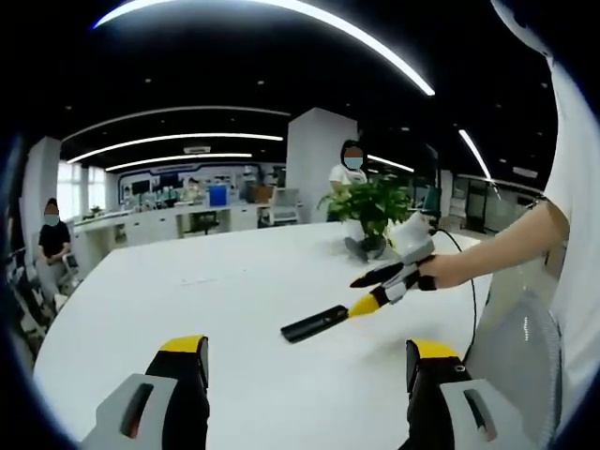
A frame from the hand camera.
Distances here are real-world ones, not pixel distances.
est. distance point column 303, row 211 to point column 262, row 214	0.66 m
point column 309, row 122 distance from lens	2.82 m
point column 262, row 214 depth	2.81 m
point column 308, row 210 camera range	3.04 m
measured depth of point column 303, row 211	3.11 m
distance between point column 290, row 356 and point column 377, row 396	0.15 m
depth to point column 290, row 356	0.28 m
